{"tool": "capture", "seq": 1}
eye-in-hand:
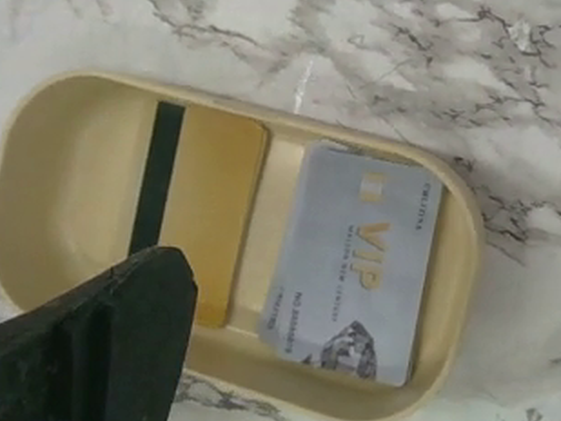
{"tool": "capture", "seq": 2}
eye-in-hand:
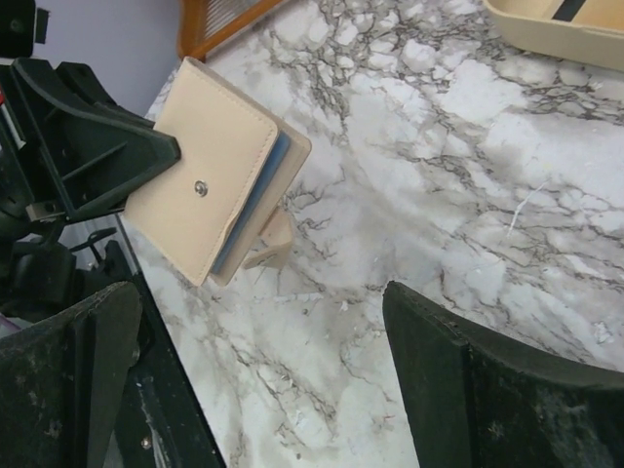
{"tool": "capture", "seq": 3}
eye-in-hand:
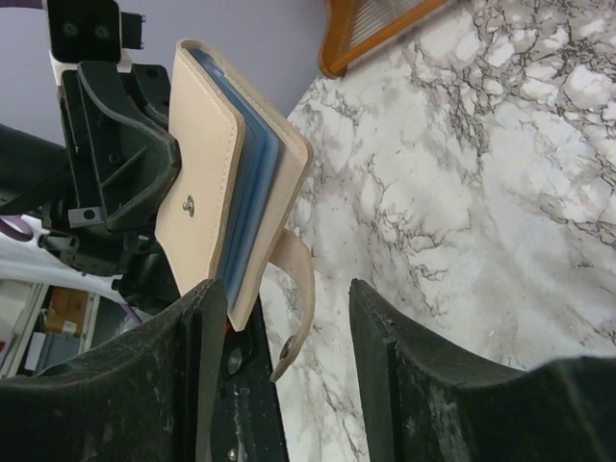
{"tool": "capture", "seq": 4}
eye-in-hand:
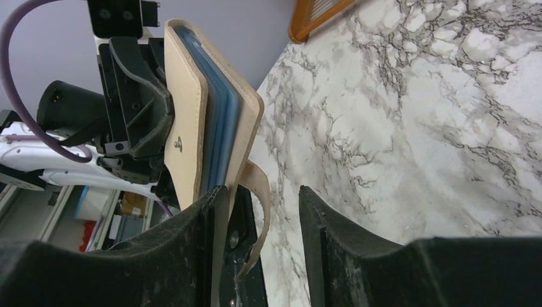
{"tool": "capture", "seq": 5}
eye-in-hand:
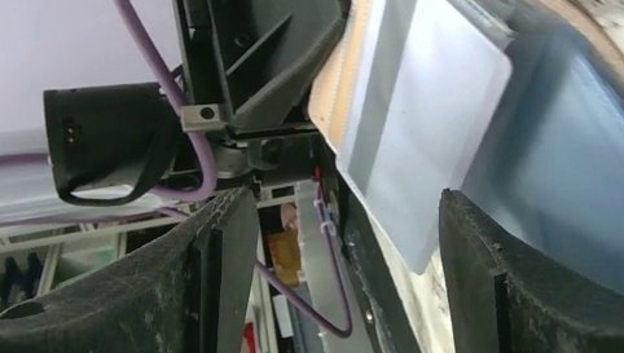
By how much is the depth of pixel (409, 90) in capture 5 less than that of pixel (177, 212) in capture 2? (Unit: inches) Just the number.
2.9

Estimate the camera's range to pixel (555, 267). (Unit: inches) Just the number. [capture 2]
10.1

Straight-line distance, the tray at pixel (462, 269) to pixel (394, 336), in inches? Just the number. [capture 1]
1.5

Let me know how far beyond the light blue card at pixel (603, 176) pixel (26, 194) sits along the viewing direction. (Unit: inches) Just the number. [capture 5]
10.2

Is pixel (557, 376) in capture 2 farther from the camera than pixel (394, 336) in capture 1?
No.

